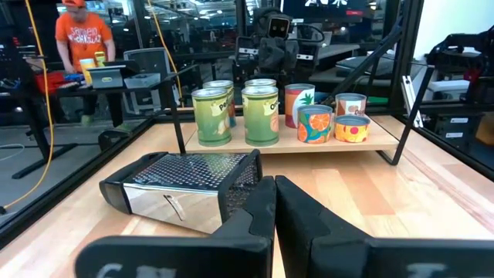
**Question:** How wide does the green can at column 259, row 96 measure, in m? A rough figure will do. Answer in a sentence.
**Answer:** To fit around the green can at column 259, row 96, the fingers should spread 0.06 metres.

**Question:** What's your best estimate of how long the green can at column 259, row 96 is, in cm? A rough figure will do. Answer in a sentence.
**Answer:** The true length of the green can at column 259, row 96, not its pixel size, is 10 centimetres.

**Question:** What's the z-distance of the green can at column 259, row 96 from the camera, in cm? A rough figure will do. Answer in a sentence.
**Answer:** The z-distance from the camera to the green can at column 259, row 96 is 42 centimetres.

